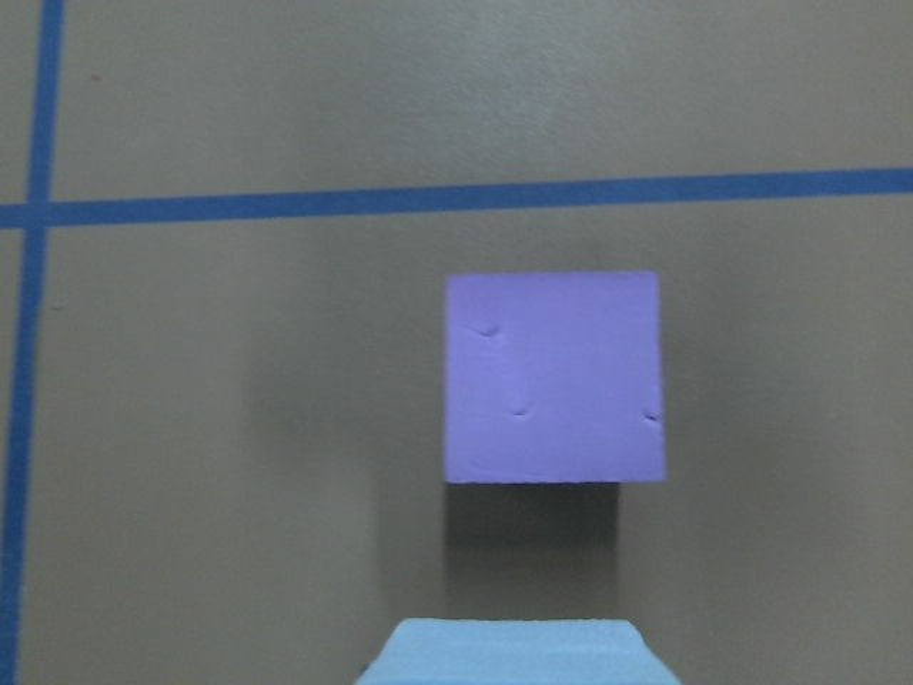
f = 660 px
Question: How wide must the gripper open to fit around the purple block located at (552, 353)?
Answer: about 2.4 in

